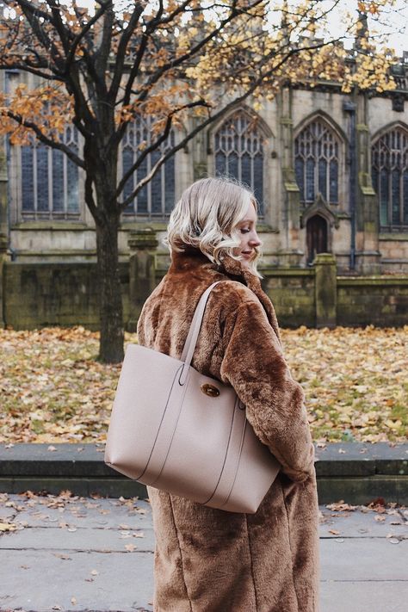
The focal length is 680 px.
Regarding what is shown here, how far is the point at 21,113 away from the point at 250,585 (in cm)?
959

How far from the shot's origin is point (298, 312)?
16438 mm

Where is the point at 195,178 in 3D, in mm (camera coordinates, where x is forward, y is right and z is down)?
(24922, -300, -4674)

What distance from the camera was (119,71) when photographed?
11.0 m

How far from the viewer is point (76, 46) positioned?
910 centimetres

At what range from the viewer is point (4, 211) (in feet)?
74.4

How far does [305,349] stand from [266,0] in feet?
20.5

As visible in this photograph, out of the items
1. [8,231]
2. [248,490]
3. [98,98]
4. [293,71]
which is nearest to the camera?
[248,490]

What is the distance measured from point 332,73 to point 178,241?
13.5m

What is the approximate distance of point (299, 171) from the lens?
90.1 feet

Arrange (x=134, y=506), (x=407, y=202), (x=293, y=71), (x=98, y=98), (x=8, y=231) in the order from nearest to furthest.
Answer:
1. (x=134, y=506)
2. (x=98, y=98)
3. (x=293, y=71)
4. (x=8, y=231)
5. (x=407, y=202)

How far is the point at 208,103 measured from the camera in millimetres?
10695

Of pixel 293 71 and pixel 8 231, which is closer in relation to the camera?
pixel 293 71

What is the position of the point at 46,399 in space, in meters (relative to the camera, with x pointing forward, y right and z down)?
(8.37, -1.94, 1.16)

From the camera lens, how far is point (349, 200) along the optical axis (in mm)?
28000

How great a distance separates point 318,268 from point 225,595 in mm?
14719

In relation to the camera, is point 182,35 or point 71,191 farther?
point 71,191

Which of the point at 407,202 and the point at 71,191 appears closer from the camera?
the point at 71,191

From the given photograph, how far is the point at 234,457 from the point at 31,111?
9.83m

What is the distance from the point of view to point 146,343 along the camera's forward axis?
2297mm

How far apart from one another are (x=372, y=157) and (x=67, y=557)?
2760cm

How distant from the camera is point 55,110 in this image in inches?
446

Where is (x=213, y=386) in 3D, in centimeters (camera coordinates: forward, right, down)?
(188, 3, 22)
